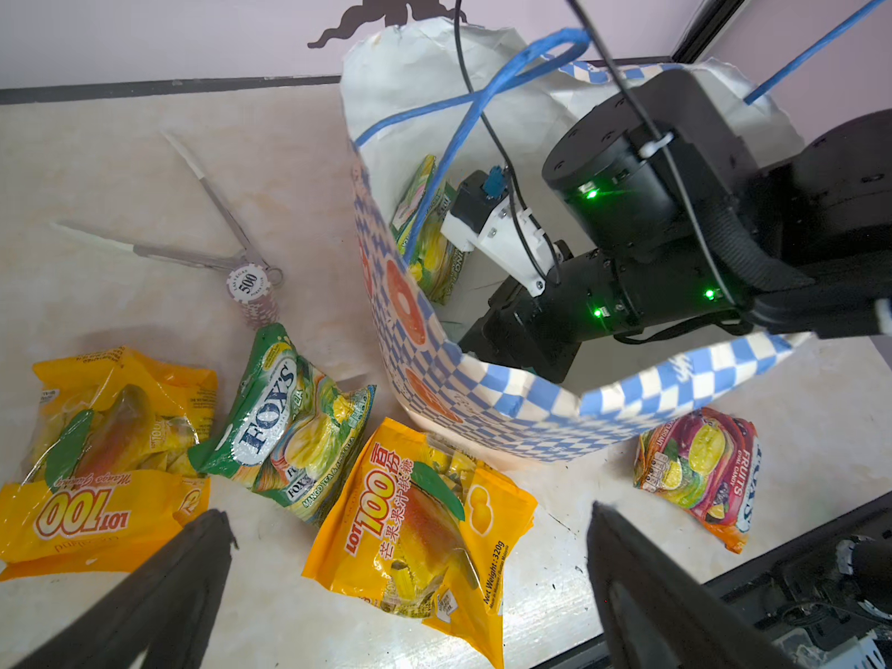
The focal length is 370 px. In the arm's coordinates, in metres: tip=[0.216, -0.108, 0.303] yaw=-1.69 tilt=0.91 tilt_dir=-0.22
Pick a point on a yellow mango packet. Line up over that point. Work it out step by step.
Yellow mango packet: pixel (426, 523)
Where the gripper would land: (367, 512)
Error right in the image ≈ 0.045 m
Error up in the image ≈ -0.008 m
Image right, in the arm's axes = (cos(yaw), sin(yaw)) = (cos(-1.69), sin(-1.69)) = (-0.119, -0.993)
Image up, in the arm's axes = (-sin(yaw), cos(yaw)) = (0.993, -0.119)
Move = error right · image right + error up · image up = 0.045 · (-0.119, -0.993) + (-0.008) · (0.993, -0.119) = (-0.013, -0.044) m
Goal = tip + move = (0.216, -0.108) + (-0.013, -0.044) = (0.203, -0.152) m
Length of the move = √((-0.013)² + (-0.044)²) = 0.046 m
Lined up to begin with (within 0.02 m)? 0.046 ≥ 0.02, so no
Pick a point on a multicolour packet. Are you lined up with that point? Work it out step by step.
Multicolour packet: pixel (697, 456)
Where the gripper would land: (367, 512)
Error right in the image ≈ 0.337 m
Error up in the image ≈ 0.046 m
Image right, in the arm's axes = (cos(yaw), sin(yaw)) = (cos(-1.69), sin(-1.69)) = (-0.119, -0.993)
Image up, in the arm's axes = (-sin(yaw), cos(yaw)) = (0.993, -0.119)
Move = error right · image right + error up · image up = 0.337 · (-0.119, -0.993) + 0.046 · (0.993, -0.119) = (0.006, -0.340) m
Goal = tip + move = (0.216, -0.108) + (0.006, -0.340) = (0.222, -0.448) m
Length of the move = √(0.006² + (-0.340)²) = 0.340 m
Lined up (within 0.02 m)? 0.340 ≥ 0.02, so no
